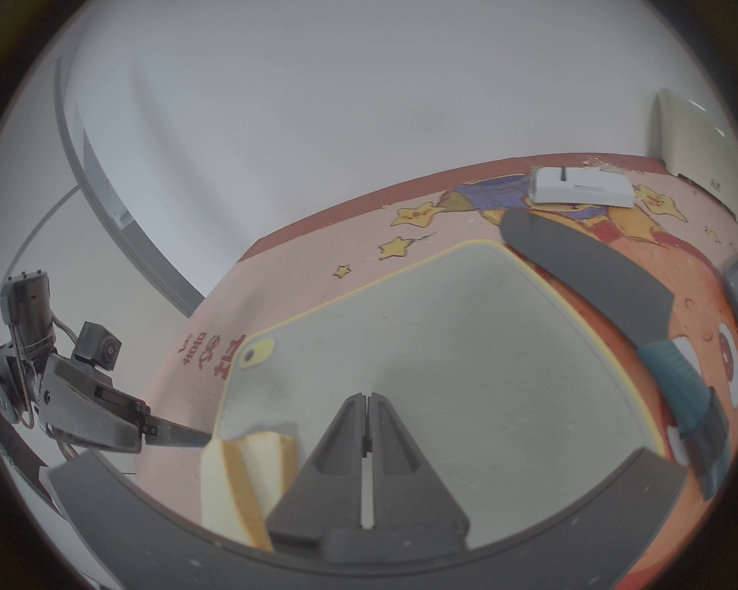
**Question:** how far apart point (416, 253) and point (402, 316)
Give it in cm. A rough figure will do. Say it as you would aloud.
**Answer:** Six centimetres.

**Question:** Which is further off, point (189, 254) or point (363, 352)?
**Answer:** Point (189, 254).

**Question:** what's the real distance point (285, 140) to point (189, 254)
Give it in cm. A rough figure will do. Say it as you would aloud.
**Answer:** Eighty-one centimetres.

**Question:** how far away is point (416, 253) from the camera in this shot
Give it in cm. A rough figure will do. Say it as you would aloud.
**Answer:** Fifteen centimetres.

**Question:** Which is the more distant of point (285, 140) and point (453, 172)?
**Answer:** Point (285, 140).

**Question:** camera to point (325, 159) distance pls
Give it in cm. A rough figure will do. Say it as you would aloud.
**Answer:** Thirty-five centimetres.

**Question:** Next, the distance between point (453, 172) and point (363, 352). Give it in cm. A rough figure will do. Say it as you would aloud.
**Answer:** Thirty-two centimetres.

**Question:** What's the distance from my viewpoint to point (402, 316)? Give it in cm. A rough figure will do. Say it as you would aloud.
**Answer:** Eleven centimetres.

